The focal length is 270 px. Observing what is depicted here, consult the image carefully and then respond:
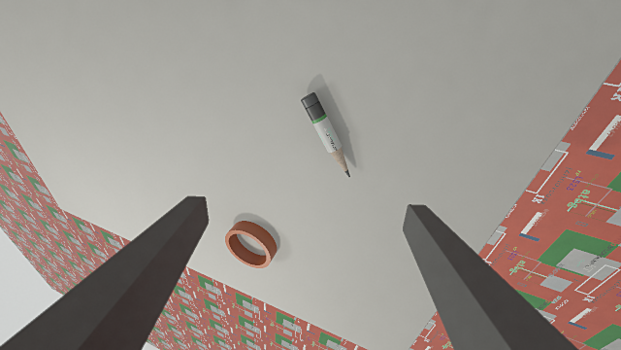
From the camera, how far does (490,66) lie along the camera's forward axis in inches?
9.11

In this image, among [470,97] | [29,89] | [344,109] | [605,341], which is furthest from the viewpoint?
[605,341]

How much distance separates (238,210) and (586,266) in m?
1.222

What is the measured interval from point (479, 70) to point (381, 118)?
93 mm

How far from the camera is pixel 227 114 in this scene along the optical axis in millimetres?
365

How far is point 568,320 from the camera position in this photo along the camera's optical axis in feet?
3.632

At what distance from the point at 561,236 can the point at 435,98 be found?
3.410ft

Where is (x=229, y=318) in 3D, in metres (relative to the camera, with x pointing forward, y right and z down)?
(2.413, -0.712, 1.257)

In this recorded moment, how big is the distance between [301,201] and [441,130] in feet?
0.685

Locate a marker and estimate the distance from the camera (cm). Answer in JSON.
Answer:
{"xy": [324, 128], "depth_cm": 30.3}

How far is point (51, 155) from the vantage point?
61.5cm

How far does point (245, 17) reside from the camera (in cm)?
28.6

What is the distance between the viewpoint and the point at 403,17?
0.775 feet

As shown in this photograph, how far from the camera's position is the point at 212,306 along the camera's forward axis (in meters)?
2.411

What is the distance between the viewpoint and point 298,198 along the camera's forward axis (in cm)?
40.0

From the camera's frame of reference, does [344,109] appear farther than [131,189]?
No

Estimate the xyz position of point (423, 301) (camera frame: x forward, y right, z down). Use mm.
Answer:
(418, 172, 192)

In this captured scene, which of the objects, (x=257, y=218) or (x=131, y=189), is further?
(x=131, y=189)
